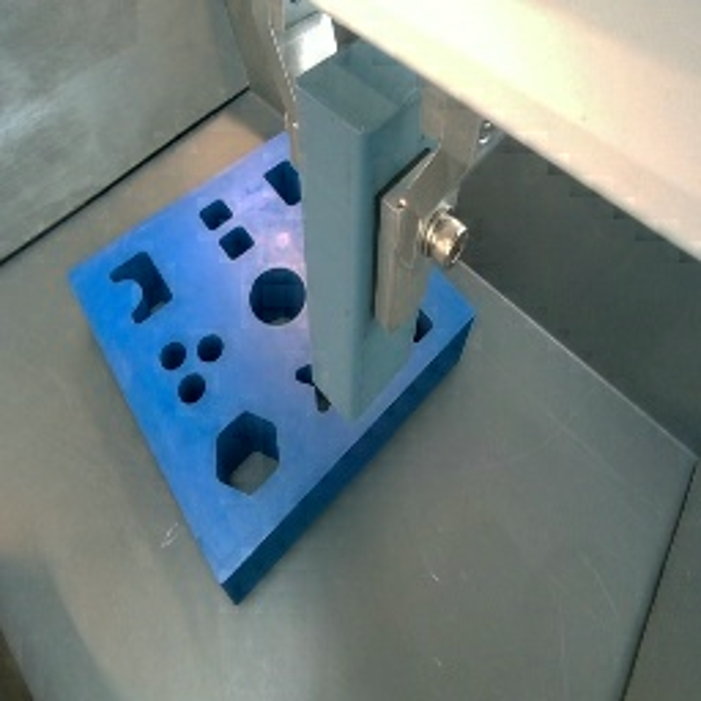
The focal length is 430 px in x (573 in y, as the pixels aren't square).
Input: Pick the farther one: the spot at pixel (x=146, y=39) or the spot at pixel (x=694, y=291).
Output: Depth comparison of the spot at pixel (x=146, y=39) and the spot at pixel (x=694, y=291): the farther is the spot at pixel (x=146, y=39).
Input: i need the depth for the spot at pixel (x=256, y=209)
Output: The range from the camera to the spot at pixel (x=256, y=209) is 0.367 meters.
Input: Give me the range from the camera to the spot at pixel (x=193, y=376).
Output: The camera is separated from the spot at pixel (x=193, y=376) by 0.299 meters.
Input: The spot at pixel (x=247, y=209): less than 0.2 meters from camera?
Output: no
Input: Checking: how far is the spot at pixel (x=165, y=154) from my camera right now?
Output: Seen from the camera, the spot at pixel (x=165, y=154) lies at a depth of 0.469 meters.
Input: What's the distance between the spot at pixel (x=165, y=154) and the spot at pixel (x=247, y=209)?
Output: The segment joining the spot at pixel (x=165, y=154) and the spot at pixel (x=247, y=209) has a length of 0.169 meters.
